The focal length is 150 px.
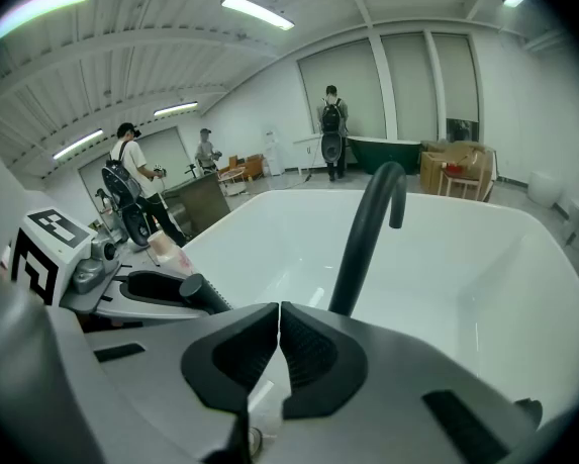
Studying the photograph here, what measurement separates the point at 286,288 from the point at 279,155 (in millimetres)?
3631

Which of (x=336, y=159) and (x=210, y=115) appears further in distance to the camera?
(x=210, y=115)

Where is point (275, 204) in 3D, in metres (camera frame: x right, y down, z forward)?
(-0.087, -0.170, 0.928)

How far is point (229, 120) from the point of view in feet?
12.106

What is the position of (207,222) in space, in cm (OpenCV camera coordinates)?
(-89.5, -9.6, 153.0)

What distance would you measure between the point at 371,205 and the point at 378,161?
106.24 inches

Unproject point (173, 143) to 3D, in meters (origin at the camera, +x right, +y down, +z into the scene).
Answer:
(-3.821, -2.936, 3.779)

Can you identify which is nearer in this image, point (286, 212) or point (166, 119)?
point (286, 212)

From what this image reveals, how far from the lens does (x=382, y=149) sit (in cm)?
197.6

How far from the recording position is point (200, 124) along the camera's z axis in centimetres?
412.6

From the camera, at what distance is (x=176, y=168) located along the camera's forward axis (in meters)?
4.098

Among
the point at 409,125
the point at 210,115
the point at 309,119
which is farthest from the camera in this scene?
the point at 210,115

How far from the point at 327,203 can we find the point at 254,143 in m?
4.083

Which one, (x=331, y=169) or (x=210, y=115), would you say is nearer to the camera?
(x=331, y=169)

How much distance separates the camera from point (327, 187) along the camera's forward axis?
2.326m

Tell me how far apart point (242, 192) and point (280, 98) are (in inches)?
93.57

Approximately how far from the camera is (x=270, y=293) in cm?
86.0

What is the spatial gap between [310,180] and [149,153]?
4.996 m

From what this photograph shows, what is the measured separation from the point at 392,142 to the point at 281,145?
2567 mm

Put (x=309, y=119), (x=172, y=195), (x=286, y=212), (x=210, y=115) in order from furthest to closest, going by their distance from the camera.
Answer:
(x=210, y=115) > (x=309, y=119) > (x=172, y=195) > (x=286, y=212)

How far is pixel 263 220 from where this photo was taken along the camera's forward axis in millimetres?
900

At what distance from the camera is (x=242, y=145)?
4.067 meters

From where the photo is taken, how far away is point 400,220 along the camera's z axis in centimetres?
22.7
